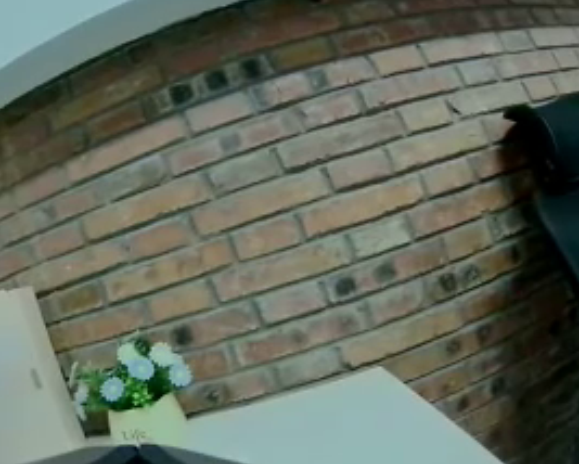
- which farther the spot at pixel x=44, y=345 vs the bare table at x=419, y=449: The spot at pixel x=44, y=345.
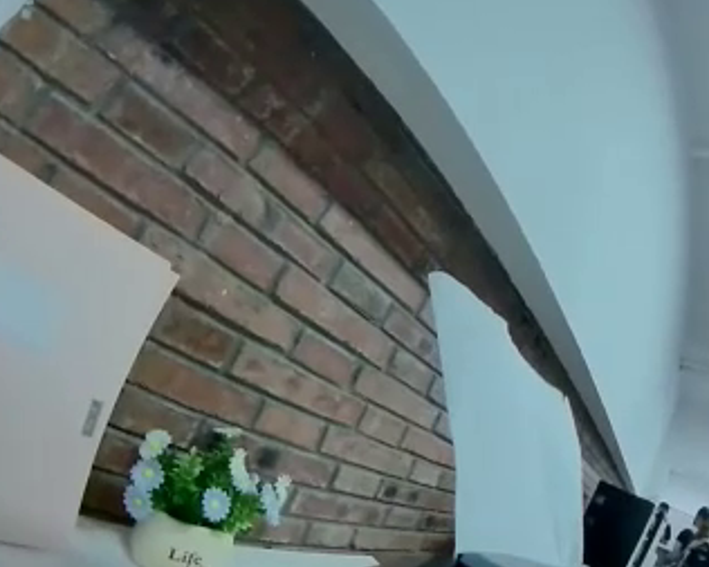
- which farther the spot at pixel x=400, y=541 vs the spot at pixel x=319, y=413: The spot at pixel x=400, y=541.
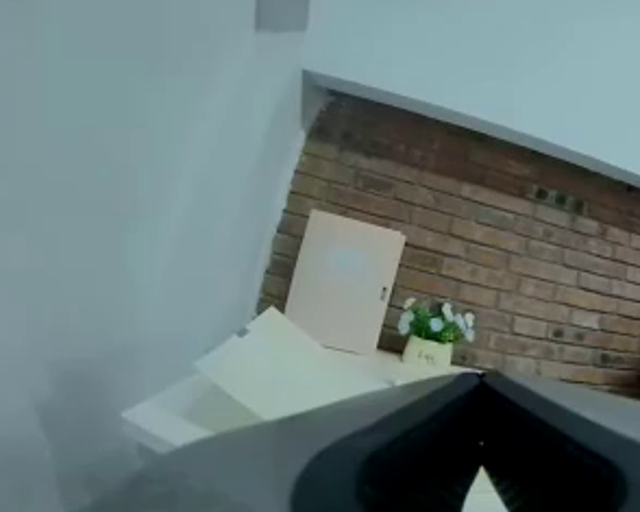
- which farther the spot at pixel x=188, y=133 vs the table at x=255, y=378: The spot at pixel x=188, y=133.
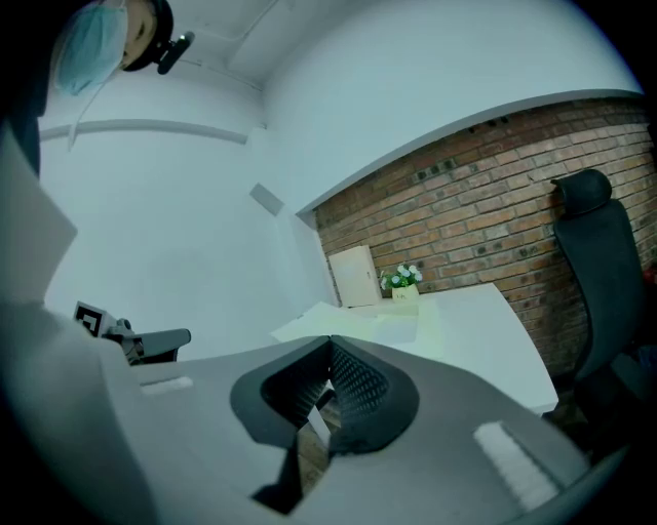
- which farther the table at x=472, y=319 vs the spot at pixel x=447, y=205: The spot at pixel x=447, y=205.
